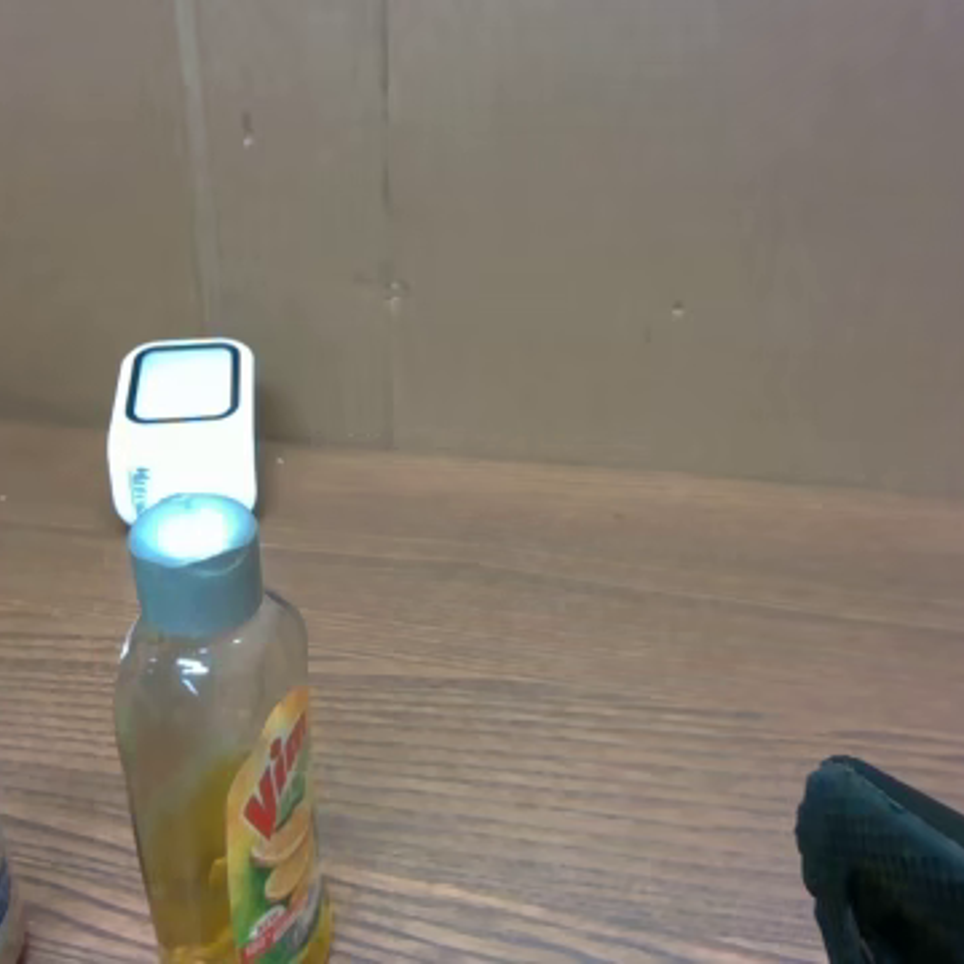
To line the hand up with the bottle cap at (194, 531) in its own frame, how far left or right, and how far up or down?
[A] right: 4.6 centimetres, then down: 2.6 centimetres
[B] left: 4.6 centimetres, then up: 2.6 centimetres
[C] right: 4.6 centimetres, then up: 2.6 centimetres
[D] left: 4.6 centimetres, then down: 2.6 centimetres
[D]
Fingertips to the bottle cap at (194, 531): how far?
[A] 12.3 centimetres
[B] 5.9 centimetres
[A]
